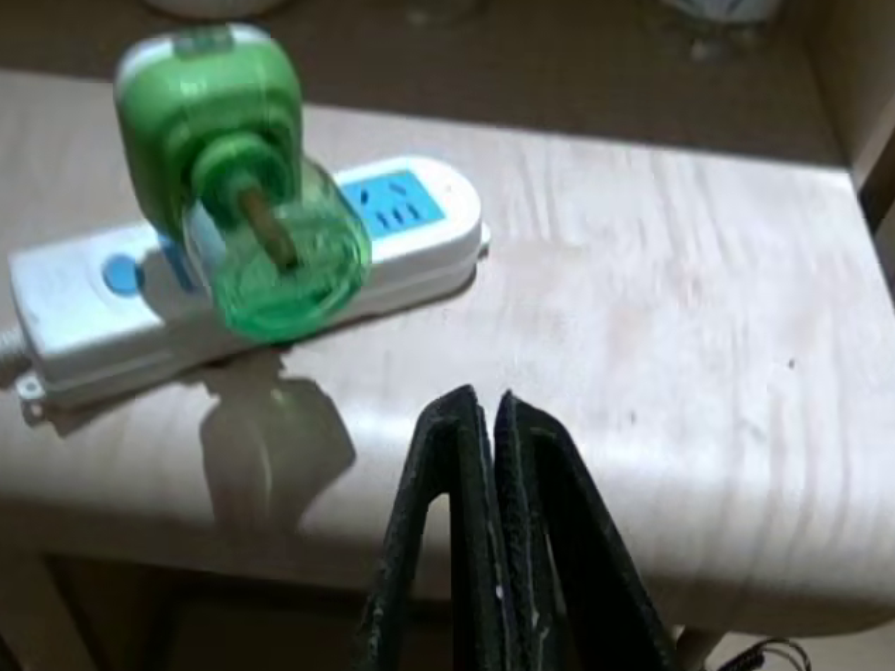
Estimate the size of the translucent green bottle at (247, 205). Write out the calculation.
Physical size ≈ 8.8 cm
Edges: (171, 37), (305, 334)
Size in the image = √((305 - 171)² + (334 - 37)²) = 326 px
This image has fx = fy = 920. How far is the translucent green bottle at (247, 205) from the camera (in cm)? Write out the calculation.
Depth = focal length × physical size / size in the image = 920 × 8.8 / 326 = 24.8 cm
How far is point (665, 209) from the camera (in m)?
0.409
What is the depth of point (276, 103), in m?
0.256
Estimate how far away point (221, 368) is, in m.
0.330
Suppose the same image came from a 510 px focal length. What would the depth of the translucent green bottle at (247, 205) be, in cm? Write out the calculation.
Depth = focal length × physical size / size in the image = 510 × 8.8 / 326 = 13.8 cm
